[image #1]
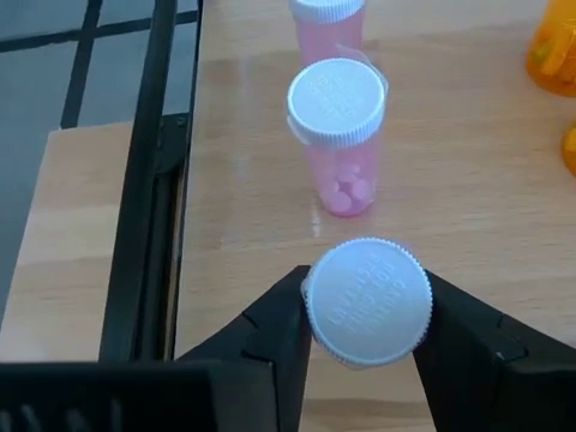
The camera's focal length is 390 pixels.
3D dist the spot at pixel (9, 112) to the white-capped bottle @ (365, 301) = 2.09 meters
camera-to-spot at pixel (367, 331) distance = 0.08 meters
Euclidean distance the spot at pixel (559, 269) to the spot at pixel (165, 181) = 0.29 meters
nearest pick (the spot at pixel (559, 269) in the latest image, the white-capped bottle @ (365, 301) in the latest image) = The white-capped bottle @ (365, 301) in the latest image
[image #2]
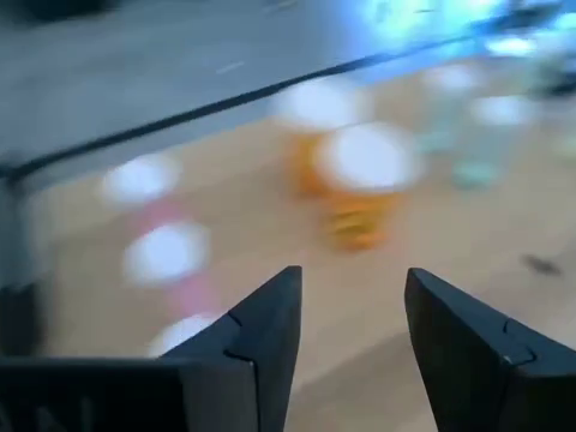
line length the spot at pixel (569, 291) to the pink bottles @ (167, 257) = 0.40 meters
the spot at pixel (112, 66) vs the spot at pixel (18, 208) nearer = The spot at pixel (18, 208)
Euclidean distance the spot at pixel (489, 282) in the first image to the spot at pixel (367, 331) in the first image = 0.08 meters
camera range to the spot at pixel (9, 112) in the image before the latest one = 1.73 meters
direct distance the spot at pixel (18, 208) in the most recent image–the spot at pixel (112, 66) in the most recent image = 2.14 meters
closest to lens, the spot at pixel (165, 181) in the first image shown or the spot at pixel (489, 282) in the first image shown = The spot at pixel (489, 282) in the first image shown
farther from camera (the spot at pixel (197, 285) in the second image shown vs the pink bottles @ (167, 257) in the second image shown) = The spot at pixel (197, 285) in the second image shown
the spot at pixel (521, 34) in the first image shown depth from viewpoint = 0.18 meters
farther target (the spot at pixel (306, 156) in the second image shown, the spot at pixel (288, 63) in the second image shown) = The spot at pixel (288, 63) in the second image shown
